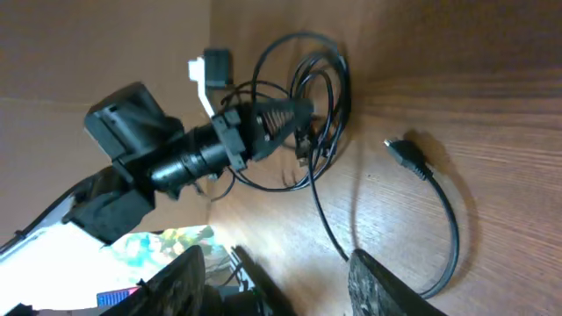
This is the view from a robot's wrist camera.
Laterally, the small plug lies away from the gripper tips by 112 millimeters right.
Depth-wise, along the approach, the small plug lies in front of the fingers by 167 millimeters.
